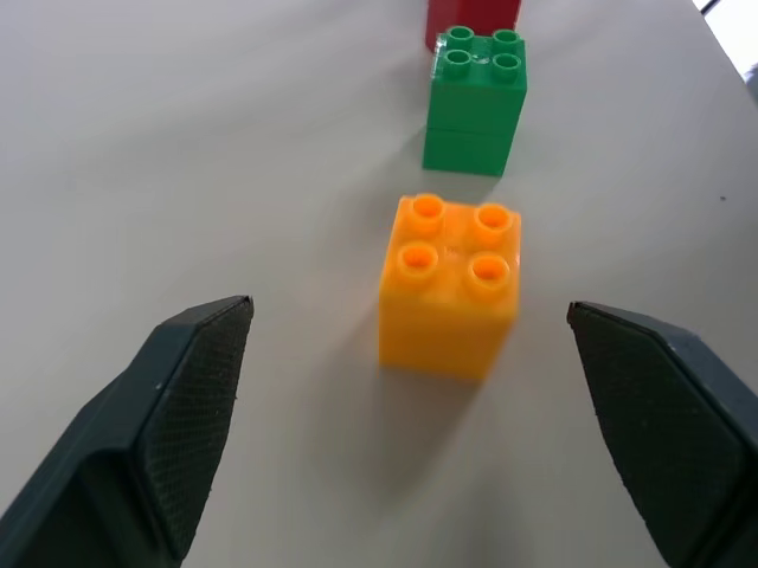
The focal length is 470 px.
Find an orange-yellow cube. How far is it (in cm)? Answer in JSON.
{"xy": [448, 292], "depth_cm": 10.7}
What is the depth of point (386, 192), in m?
0.18
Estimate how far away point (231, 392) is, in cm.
8.9
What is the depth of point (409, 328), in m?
0.12
